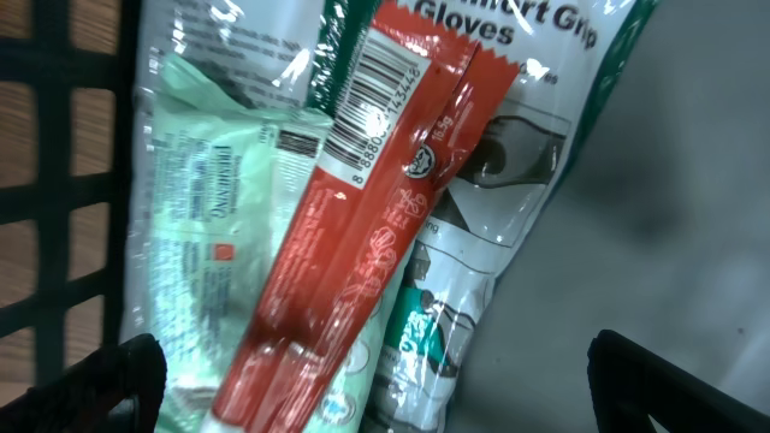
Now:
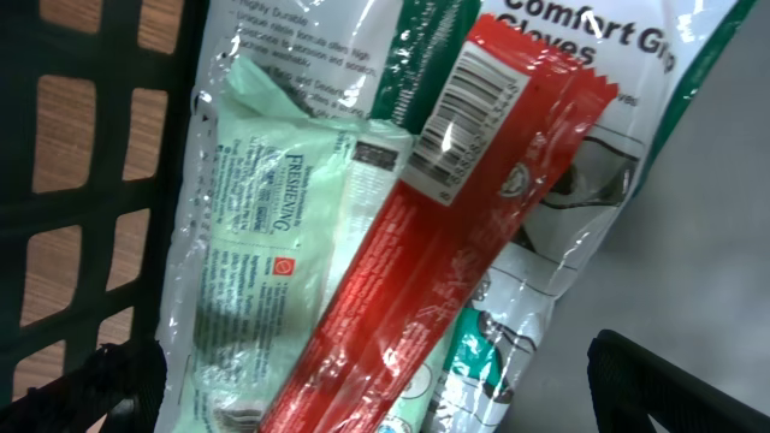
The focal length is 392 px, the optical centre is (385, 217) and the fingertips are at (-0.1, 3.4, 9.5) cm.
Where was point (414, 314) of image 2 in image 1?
[340, 293]
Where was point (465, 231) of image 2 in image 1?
[379, 212]
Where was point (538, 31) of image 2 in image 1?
[457, 14]
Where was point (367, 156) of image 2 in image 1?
[290, 145]
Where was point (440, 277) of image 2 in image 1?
[361, 256]
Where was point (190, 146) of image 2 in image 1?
[136, 140]
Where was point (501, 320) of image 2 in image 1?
[441, 298]
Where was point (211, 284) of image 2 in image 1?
[157, 270]
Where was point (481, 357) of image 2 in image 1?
[426, 334]
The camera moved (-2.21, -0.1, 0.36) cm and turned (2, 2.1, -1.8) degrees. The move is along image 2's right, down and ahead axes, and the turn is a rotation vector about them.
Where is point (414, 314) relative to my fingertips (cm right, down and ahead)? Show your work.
Match in image 1: (340, 293)
Lens distortion: small
Without the rotation = (340, 293) rotated by (-2, -2.1, 1.8) degrees = (322, 306)
Disparity in x = 322 - 414 = -92 px
Pixels from centre = 322 - 385 = -63 px
Depth = (focal length * move right - pixels from centre * move ahead) / disparity = (392 * (-2.21) - (-63) * 0.36) / (-92) = (-866.32 - (-22.68)) / (-92) = -843.64 / (-92) = 9.2 cm
Right of the camera = (x - centre x) * depth / focal length = (414 - 385) * 9.2 / 392 = 0.7 cm
Down from the camera = (y - centre y) * depth / focal length = (314 - 217) * 9.2 / 392 = 2.3 cm
From the fingertips = (right, down, depth) - fingertips = (0.7, 2.3, 9.2) - (-0.1, 3.4, 9.5) = (0.8, -1.1, -0.3) cm
Between the fingers? maybe
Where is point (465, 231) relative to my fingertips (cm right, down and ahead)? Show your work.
Match in image 1: (379, 212)
Lens distortion: small
Without the rotation = (379, 212) rotated by (-2, -2.1, 1.8) degrees = (365, 225)
Disparity in x = 365 - 465 = -100 px
Pixels from centre = 365 - 385 = -20 px
Depth = (focal length * move right - pixels from centre * move ahead) / disparity = (392 * (-2.21) - (-20) * 0.36) / (-100) = (-866.32 - (-7.2)) / (-100) = -859.12 / (-100) = 8.6 cm
Right of the camera = (x - centre x) * depth / focal length = (465 - 385) * 8.6 / 392 = 1.8 cm
Down from the camera = (y - centre y) * depth / focal length = (231 - 217) * 8.6 / 392 = 0.3 cm
From the fingertips = (right, down, depth) - fingertips = (1.8, 0.3, 8.6) - (-0.1, 3.4, 9.5) = (1.9, -3.1, -0.9) cm
Between the fingers? no
